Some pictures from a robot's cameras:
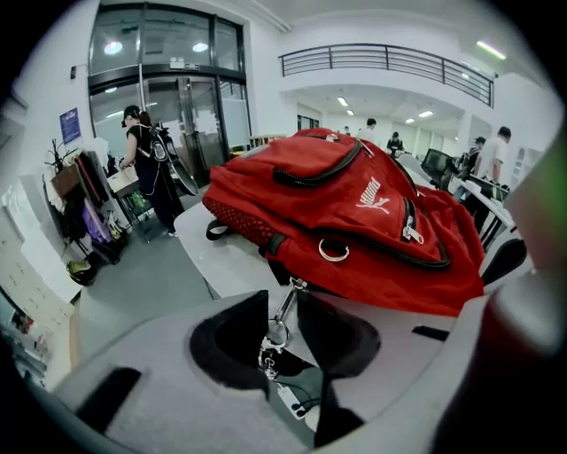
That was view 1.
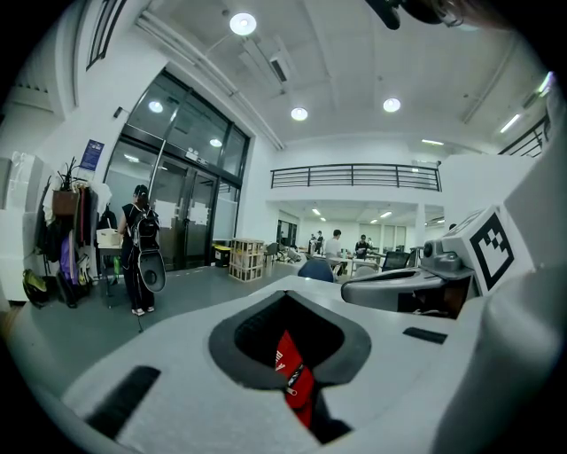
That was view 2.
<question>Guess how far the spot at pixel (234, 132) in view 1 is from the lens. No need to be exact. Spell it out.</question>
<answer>one hundred sixteen inches</answer>
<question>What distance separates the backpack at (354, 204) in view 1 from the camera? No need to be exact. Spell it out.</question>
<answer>seven inches</answer>
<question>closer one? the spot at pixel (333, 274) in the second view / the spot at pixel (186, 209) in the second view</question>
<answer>the spot at pixel (333, 274) in the second view</answer>
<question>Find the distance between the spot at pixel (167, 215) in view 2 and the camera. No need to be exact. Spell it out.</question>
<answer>ninety inches</answer>
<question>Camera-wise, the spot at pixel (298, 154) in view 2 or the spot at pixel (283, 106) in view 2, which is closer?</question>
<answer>the spot at pixel (283, 106) in view 2</answer>
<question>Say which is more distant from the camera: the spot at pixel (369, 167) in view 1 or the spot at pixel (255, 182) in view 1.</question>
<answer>the spot at pixel (369, 167) in view 1</answer>
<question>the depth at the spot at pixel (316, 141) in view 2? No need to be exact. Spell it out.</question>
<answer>one hundred eighty-four inches</answer>
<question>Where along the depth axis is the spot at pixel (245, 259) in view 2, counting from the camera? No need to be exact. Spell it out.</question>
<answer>one hundred six inches</answer>
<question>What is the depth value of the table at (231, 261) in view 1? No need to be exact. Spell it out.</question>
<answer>six inches</answer>
